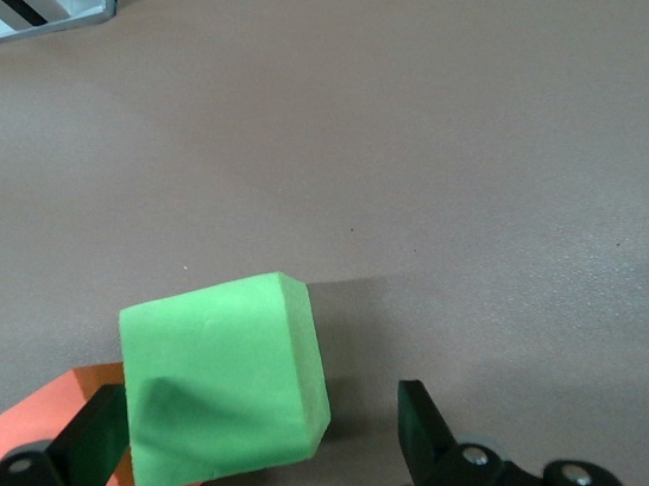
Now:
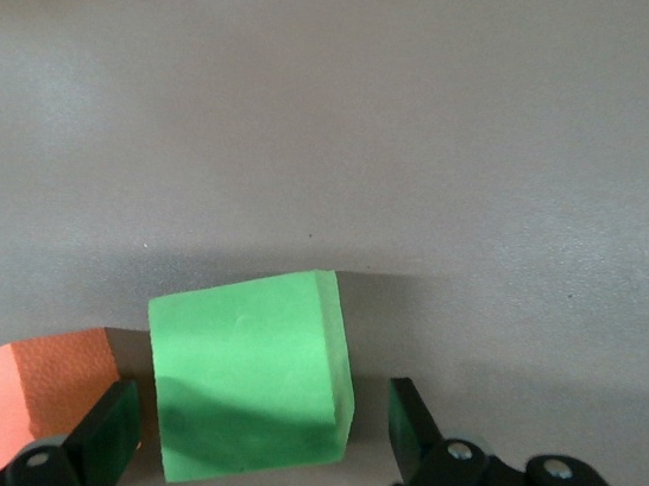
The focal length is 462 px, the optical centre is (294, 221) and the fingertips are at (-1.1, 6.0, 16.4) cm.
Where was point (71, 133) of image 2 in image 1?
[90, 169]
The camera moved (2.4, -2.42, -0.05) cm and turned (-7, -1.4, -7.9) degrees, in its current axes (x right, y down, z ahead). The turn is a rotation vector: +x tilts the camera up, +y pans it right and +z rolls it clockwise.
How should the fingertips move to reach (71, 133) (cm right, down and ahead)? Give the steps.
In image 1: (90, 169)
Lens distortion: small
Without the rotation = (90, 169) rotated by (7, 1.4, 7.9) degrees = (111, 84)
Disparity in y = 84 - 133 = -49 px
Pixels from centre = 84 - 221 = -137 px
Depth = (focal length × move down - pixels from centre × move ahead) / disparity = (462 × (-2.42) - (-137) × (-0.05)) / (-49) = (-1118.04 - 6.85) / (-49) = -1124.89 / (-49) = 23.0 cm
Right of the camera = (x - centre x) × depth / focal length = (71 - 294) × 23.0 / 462 = -11.1 cm
Down from the camera = (y - centre y) × depth / focal length = (133 - 221) × 23.0 / 462 = -4.4 cm
From the fingertips = (right, down, depth) - fingertips = (-11.1, -4.4, 23.0) - (-1.1, 6.0, 16.4) = (-10.0, -10.4, 6.6) cm
Would closing now pinch that exact spot? no
